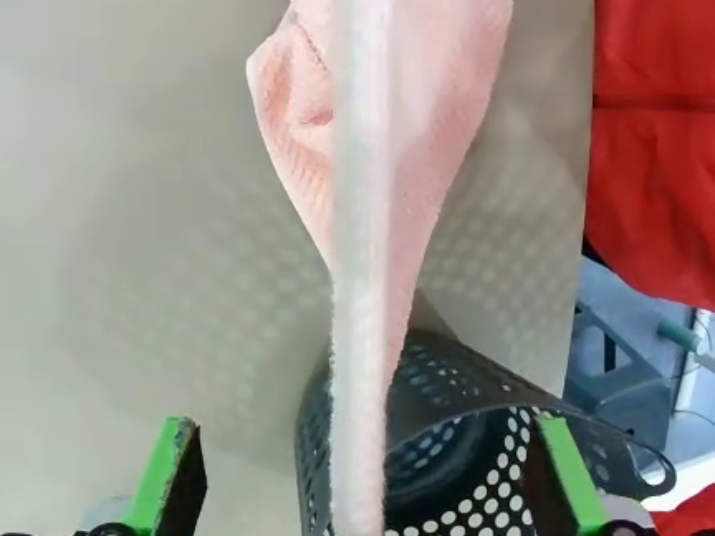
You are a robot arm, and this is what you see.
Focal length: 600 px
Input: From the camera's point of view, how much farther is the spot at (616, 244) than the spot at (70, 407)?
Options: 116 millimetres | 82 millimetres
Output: 82 millimetres
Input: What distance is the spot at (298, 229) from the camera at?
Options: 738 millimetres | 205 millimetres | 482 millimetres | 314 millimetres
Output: 482 millimetres
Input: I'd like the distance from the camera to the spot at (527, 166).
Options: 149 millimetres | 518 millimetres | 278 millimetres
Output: 518 millimetres
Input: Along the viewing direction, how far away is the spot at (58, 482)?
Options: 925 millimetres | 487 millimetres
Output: 487 millimetres
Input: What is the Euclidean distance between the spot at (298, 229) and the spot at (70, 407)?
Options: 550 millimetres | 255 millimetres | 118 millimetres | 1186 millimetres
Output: 255 millimetres
